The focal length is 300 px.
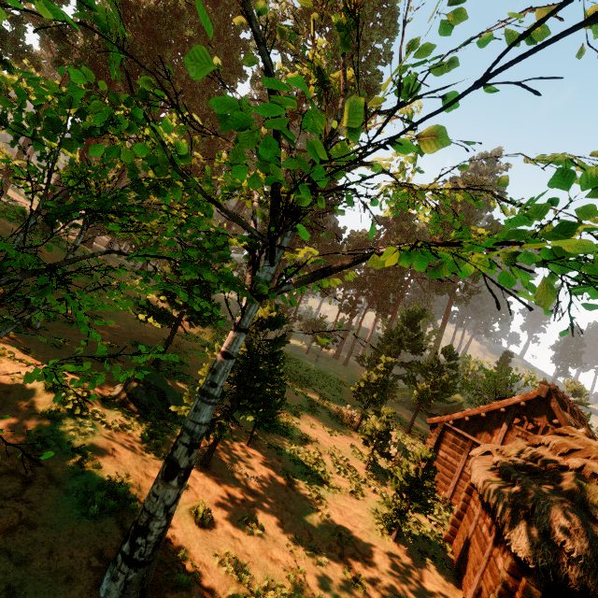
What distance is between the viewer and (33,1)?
3.24 m

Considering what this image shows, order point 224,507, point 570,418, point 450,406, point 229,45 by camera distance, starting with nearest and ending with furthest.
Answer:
1. point 224,507
2. point 570,418
3. point 229,45
4. point 450,406

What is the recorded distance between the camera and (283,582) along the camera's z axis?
7520 millimetres

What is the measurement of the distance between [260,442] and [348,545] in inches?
219

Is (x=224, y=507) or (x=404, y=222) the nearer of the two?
(x=224, y=507)

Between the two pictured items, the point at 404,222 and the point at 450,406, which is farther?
the point at 404,222

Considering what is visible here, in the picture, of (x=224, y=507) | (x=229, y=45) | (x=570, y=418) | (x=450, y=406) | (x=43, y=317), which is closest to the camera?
(x=43, y=317)

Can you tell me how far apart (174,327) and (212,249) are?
14.8m

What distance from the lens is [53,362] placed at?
4590 mm

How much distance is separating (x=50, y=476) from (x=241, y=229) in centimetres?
6579

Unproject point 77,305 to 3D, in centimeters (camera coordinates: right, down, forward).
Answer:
(-208, 6, 280)

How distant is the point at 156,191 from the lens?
13.8ft

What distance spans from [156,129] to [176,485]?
619cm

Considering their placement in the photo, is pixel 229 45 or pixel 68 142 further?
pixel 229 45

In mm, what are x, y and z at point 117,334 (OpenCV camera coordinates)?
(-11605, 2297, 19094)

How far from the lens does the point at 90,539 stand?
610 centimetres

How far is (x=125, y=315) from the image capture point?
23906 mm

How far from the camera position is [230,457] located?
1191 centimetres

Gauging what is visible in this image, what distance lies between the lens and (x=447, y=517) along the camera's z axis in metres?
14.7

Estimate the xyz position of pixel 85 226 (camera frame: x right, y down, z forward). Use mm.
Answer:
(-10421, -3534, 14594)

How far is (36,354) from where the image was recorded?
39.7 feet

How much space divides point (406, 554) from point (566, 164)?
42.3 ft

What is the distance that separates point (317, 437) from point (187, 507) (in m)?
10.2
